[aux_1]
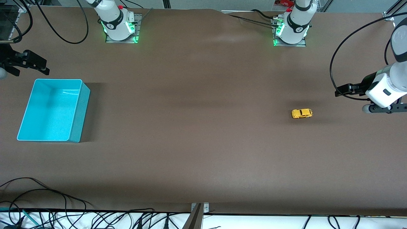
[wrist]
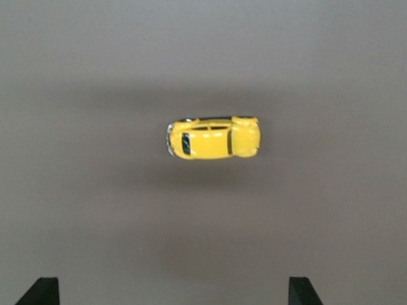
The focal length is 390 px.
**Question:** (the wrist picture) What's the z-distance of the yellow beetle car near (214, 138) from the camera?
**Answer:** I'd estimate 0.436 m.

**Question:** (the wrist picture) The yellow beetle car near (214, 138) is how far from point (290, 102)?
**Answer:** It comes to 0.102 m.

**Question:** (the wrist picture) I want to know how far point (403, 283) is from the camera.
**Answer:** 0.543 m.

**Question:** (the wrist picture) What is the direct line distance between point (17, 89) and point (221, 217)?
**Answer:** approx 0.294 m

